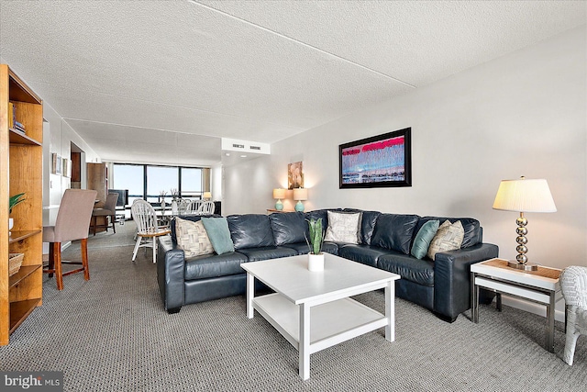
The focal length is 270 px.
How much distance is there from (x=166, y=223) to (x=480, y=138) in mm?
5233

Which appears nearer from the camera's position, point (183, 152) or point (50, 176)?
point (50, 176)

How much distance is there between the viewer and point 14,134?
81.4 inches

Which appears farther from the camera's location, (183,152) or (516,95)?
(183,152)

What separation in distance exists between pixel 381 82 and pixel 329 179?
82.3 inches

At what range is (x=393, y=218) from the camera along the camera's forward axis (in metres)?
3.33

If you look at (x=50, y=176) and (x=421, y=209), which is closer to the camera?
(x=421, y=209)

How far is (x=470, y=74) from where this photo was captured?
3016mm

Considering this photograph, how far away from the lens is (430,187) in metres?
3.45

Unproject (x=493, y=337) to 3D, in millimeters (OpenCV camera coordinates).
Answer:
(1498, 1056, 2035)

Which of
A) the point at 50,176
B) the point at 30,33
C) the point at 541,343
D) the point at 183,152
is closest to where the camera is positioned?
the point at 541,343

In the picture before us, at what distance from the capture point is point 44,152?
4.09 metres

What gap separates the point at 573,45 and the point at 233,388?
12.1 feet

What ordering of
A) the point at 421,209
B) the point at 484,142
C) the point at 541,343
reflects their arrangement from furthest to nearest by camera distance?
the point at 421,209 > the point at 484,142 > the point at 541,343

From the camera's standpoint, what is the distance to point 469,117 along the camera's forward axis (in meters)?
3.04

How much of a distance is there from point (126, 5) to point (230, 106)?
2.31 meters

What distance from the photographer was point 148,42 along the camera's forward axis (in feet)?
8.13

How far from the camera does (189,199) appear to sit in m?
6.09

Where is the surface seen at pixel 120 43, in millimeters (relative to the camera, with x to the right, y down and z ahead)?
(-1580, -1391, 2488)

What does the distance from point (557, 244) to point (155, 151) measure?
7104 mm

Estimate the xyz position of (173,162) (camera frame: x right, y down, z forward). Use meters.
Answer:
(-2.87, -0.81, 6.53)

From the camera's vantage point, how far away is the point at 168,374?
5.21 feet

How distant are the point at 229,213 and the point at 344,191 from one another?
3374 mm
